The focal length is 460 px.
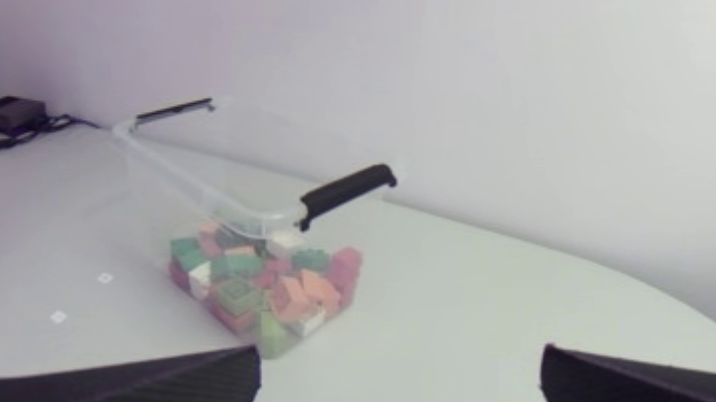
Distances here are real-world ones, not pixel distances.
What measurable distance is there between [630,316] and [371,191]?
412 millimetres

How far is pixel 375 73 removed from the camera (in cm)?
68.6

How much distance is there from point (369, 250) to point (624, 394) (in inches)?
21.82

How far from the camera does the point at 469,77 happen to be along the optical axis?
2.082 feet

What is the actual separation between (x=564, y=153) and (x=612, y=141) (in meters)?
0.076

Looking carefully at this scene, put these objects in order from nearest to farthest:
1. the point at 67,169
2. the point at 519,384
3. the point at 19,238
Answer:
the point at 519,384 < the point at 19,238 < the point at 67,169

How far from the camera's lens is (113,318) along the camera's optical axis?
0.443 m

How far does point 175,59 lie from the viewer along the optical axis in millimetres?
807

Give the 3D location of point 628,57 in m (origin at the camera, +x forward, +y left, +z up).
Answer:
(0.533, -0.367, 0.209)

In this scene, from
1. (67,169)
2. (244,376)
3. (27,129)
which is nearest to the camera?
(244,376)

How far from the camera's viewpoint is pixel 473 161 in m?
0.683

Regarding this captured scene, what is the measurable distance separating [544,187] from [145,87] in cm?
78.2

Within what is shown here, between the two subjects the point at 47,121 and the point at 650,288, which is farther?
the point at 47,121

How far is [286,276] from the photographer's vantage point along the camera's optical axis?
1.242ft

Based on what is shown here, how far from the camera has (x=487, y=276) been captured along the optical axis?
1.926 ft

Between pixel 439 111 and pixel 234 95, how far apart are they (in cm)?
36.7

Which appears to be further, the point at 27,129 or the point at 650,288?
the point at 27,129

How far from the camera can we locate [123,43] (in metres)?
0.838

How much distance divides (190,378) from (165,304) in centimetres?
45.5

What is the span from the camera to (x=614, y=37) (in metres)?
0.531

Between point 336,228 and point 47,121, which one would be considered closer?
point 336,228

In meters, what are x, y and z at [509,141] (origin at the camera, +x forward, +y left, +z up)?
(0.650, -0.223, 0.091)

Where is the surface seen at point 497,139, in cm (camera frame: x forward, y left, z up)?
(65.5, -20.6, 9.4)
